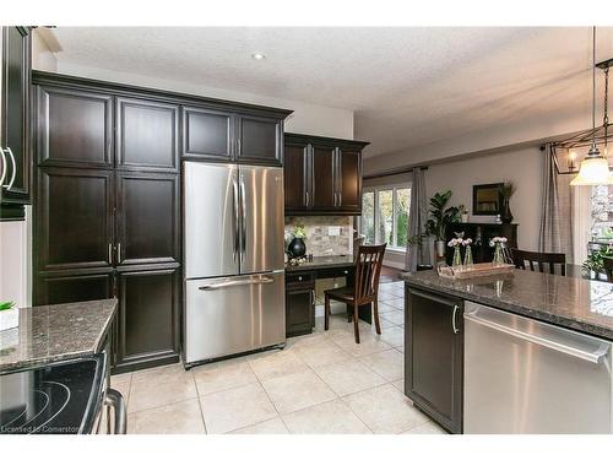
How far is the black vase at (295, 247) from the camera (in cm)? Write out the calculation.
Edge pixels: (296, 237), (296, 258)
True span ≈ 25.8 cm
Apparent span = 258 − 237 = 21 px
Focal length ≈ 300 px
Depth = focal length × true span ÷ apparent span = 300 × 25.8 ÷ 21 = 368.6 cm
